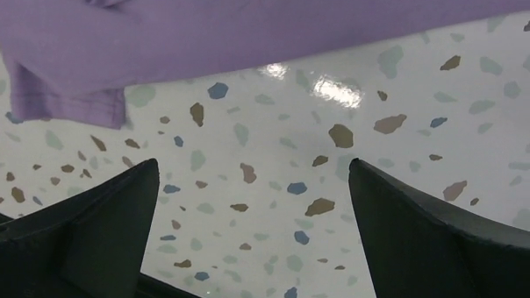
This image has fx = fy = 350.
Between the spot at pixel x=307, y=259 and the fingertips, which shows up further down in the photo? the spot at pixel x=307, y=259
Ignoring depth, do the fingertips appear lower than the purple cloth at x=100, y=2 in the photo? yes
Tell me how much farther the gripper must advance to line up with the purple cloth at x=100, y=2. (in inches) 5.5
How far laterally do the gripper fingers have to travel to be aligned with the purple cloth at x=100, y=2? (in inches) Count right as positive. -4.3
